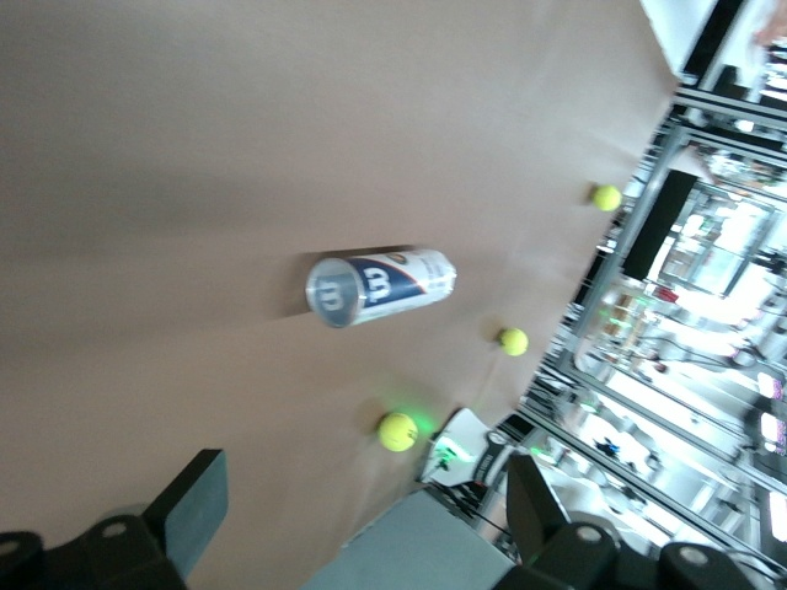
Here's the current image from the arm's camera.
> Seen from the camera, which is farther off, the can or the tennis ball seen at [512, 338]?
the tennis ball
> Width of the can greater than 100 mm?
no
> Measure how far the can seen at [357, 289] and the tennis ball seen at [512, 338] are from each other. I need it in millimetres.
763 mm
